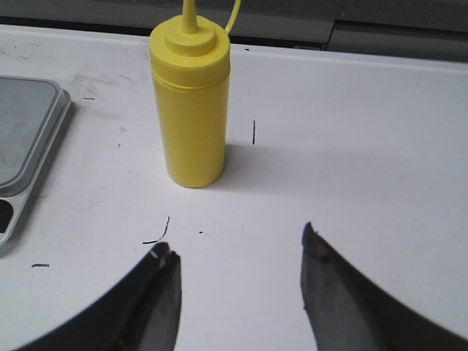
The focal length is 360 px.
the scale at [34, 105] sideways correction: left 22 cm
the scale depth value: 39 cm
